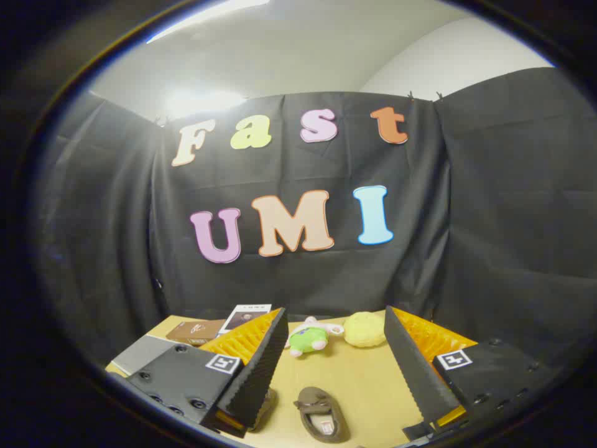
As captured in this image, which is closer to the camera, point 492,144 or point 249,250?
point 492,144

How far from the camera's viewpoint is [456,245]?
2.651ft

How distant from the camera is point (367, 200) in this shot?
939 mm

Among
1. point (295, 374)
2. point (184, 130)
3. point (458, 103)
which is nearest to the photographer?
point (295, 374)

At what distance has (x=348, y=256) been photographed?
95.1cm

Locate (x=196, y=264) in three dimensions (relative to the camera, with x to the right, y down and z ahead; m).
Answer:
(-0.594, 0.247, 1.043)

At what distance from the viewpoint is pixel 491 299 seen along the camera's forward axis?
0.524m

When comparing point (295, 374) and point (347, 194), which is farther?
point (347, 194)

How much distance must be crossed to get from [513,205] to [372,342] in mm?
817

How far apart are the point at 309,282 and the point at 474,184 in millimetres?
991

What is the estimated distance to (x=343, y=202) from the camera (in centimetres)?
96.3

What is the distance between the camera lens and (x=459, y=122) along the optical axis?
69.2cm

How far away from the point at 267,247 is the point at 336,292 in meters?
0.426

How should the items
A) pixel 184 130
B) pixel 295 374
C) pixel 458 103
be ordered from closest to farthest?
pixel 295 374 < pixel 458 103 < pixel 184 130

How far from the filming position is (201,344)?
1.851 ft

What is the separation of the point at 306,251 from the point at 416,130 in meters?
0.968

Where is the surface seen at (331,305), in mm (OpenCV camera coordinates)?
(150, 467, 940)

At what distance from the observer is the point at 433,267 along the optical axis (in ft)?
2.817

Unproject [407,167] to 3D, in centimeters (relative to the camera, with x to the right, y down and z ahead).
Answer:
(54.1, -34.6, 90.3)

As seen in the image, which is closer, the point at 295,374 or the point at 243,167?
the point at 295,374

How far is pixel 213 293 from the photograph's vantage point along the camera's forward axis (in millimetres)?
1028

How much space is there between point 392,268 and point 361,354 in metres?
0.520

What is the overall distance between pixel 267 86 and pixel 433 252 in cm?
294.5
